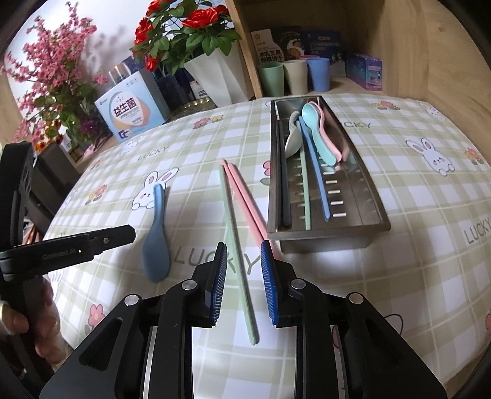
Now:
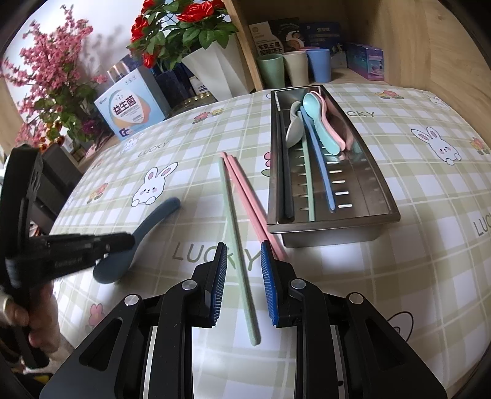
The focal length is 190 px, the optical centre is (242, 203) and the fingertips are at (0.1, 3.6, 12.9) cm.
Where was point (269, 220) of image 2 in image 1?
[268, 228]
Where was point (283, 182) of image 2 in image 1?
[281, 190]
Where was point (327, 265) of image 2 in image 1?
[322, 270]
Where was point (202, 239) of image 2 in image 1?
[203, 244]
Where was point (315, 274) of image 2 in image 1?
[310, 278]
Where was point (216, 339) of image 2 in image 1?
[217, 339]
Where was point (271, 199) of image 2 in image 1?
[270, 208]
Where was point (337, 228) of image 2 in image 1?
[331, 236]
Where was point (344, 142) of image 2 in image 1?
[340, 153]
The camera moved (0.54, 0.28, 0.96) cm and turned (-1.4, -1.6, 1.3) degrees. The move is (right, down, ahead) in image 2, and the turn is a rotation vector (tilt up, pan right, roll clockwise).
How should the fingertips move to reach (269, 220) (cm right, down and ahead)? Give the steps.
Match in image 1: (268, 228)
Lens distortion: small
Corrected for the turn = (268, 228) rotated by (1.4, 1.6, -1.3) degrees = (274, 223)
Parallax in x = 274 - 269 = 5 px, too small to triangulate
Estimated depth ≈ 13.0 cm
Right of the camera = (x - centre x) * depth / focal length = (269 - 242) * 13.0 / 190 = 1.8 cm
Down from the camera = (y - centre y) * depth / focal length = (220 - 203) * 13.0 / 190 = 1.2 cm
From the fingertips = (right, down, depth) - fingertips = (1.8, 1.2, 13.0) - (0.1, 3.6, 12.9) = (1.7, -2.4, 0.1) cm
Is that point where the fingertips would close? no
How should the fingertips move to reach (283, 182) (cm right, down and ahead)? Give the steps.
Match in image 1: (281, 190)
Lens distortion: small
Corrected for the turn = (281, 190) rotated by (1.4, 1.6, -1.3) degrees = (286, 184)
Parallax in x = 286 - 283 = 3 px, too small to triangulate
Estimated depth ≈ 19.1 cm
Right of the camera = (x - centre x) * depth / focal length = (283 - 242) * 19.1 / 190 = 4.1 cm
Down from the camera = (y - centre y) * depth / focal length = (182 - 203) * 19.1 / 190 = -2.1 cm
From the fingertips = (right, down, depth) - fingertips = (4.1, -2.1, 19.1) - (0.1, 3.6, 12.9) = (4.0, -5.7, 6.2) cm
Is that point where the fingertips would close? no
